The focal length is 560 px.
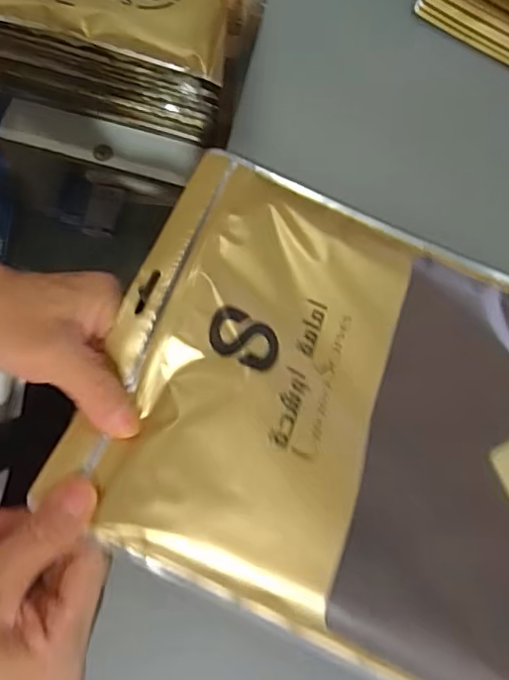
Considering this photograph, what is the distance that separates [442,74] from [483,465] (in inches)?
12.06

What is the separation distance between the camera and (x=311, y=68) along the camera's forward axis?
0.48 metres

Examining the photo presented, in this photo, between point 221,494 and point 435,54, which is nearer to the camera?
point 221,494

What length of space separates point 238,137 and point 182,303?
0.15 m

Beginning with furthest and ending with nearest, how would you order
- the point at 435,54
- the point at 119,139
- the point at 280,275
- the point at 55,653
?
the point at 119,139 > the point at 435,54 > the point at 280,275 > the point at 55,653

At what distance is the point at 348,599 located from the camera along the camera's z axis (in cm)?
33.1

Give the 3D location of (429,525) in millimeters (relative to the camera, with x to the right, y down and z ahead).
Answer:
(96, 94, 357)

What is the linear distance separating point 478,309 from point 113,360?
0.763ft

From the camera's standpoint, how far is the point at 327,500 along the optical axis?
325 mm

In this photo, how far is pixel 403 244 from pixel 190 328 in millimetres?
158

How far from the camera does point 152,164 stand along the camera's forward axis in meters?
0.79

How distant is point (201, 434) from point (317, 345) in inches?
3.33

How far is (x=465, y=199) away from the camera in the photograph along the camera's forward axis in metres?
0.47

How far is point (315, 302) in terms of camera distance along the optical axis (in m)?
0.35

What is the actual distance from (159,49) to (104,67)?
86mm

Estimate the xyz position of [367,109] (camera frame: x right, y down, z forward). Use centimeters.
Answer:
(10.4, -21.1, 47.9)

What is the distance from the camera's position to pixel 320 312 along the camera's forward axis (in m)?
0.35

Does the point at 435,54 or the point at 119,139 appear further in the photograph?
the point at 119,139

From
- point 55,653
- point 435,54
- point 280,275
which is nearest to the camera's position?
point 55,653

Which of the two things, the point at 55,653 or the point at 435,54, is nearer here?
the point at 55,653

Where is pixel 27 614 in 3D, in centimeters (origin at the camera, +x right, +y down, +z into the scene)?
(-10.4, 11.5, 29.0)

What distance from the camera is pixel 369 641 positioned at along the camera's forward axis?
0.33 m

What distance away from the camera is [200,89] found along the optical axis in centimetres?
65.3
